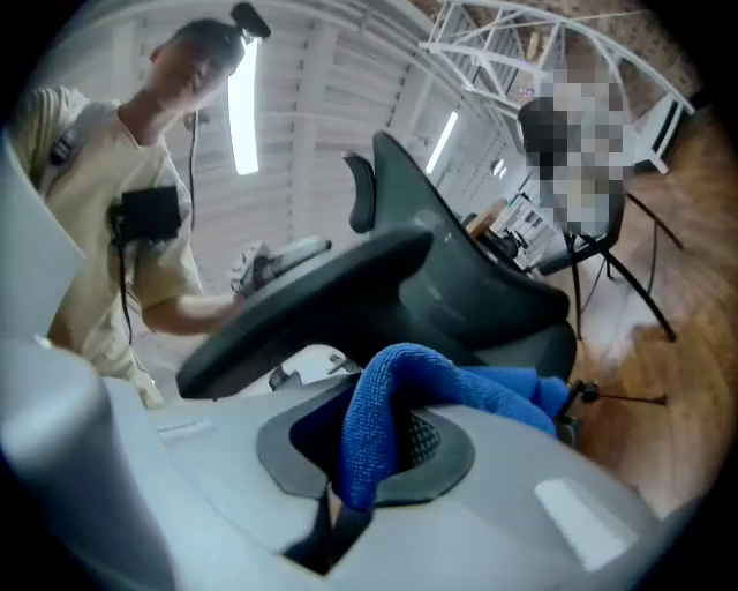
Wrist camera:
Question: Could you check which is nearer to the camera, the surface at (219, 248) or the cloth near (438, 393)?
(A) the cloth near (438, 393)
(B) the surface at (219, 248)
Answer: A

Question: Quick one: the surface at (341, 230) nearer the lens than the surface at (518, 341)?
(A) Yes
(B) No
Answer: B

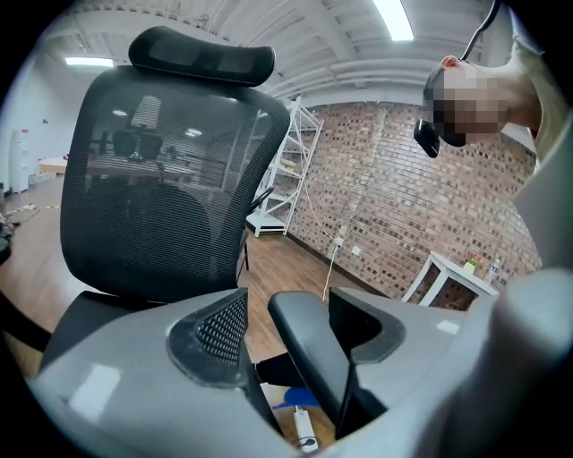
Question: Could you check which is nearer to the camera, the surface at (256, 274) or the surface at (362, 159)?
(A) the surface at (256, 274)
(B) the surface at (362, 159)
Answer: A

Question: Quick one: the surface at (340, 249) nearer the lens than the surface at (270, 144)?
(A) Yes
(B) No
Answer: B

